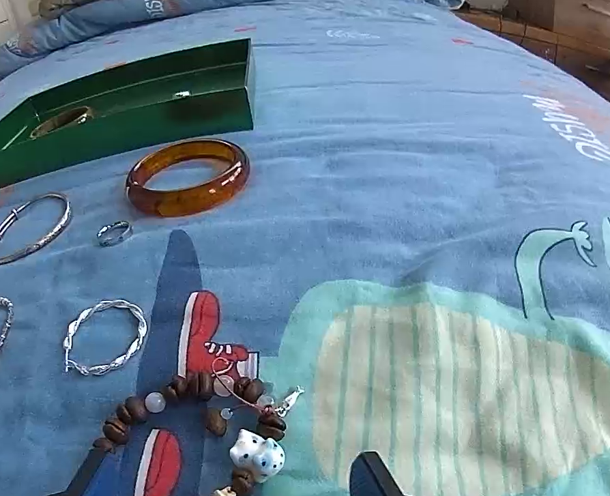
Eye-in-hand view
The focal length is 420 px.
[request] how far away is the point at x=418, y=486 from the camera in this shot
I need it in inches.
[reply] 4.5 in.
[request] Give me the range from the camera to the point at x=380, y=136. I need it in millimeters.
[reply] 285 mm.
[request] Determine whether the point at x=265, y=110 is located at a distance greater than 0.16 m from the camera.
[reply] Yes.
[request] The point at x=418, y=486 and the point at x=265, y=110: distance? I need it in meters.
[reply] 0.298 m.
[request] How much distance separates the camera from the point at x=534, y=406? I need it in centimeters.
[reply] 13.3 cm.
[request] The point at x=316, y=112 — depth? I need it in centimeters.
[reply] 32.8 cm.
